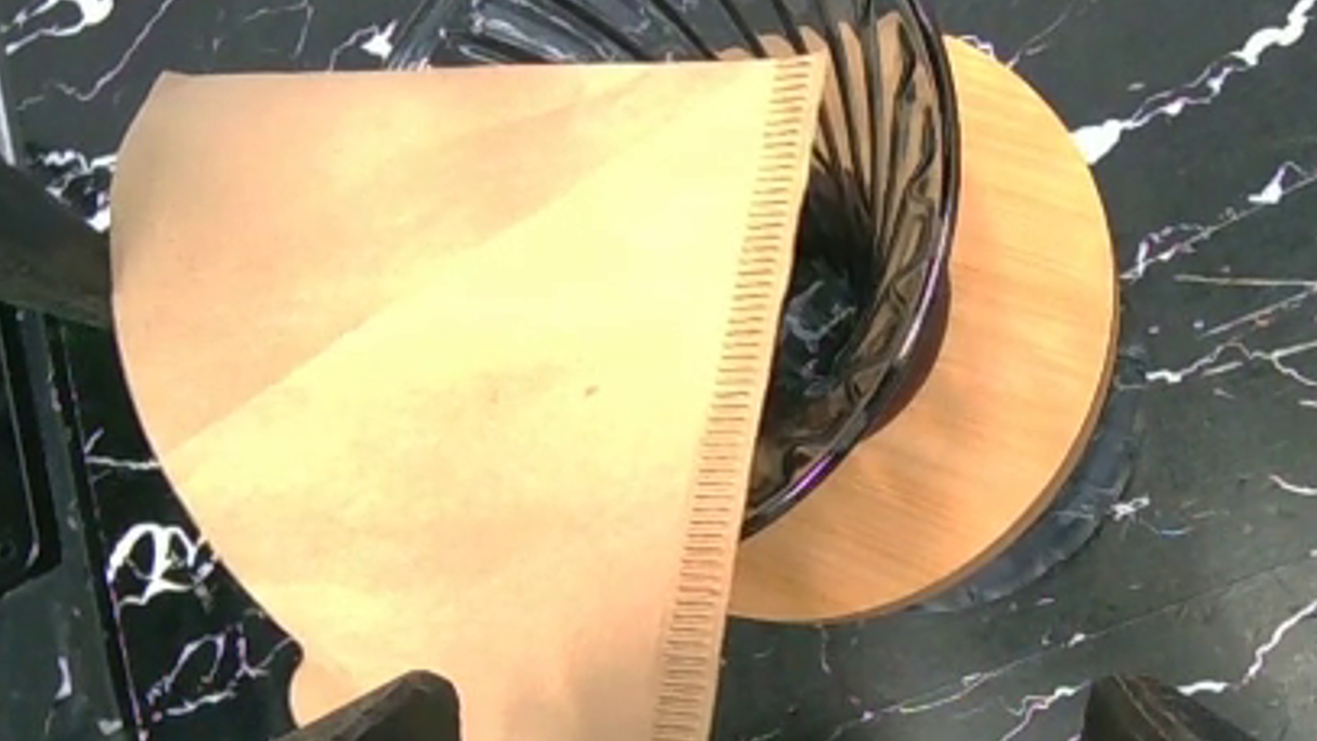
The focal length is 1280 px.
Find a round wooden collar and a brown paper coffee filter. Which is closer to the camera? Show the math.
Round wooden collar: at (969, 467), depth ≈ 23.1 cm
Brown paper coffee filter: at (451, 315), depth ≈ 18.8 cm
Comparison: 18.8 < 23.1
Closer to the camera: brown paper coffee filter
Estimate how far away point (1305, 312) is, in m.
0.320
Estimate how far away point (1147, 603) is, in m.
0.323
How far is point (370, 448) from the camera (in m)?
0.183
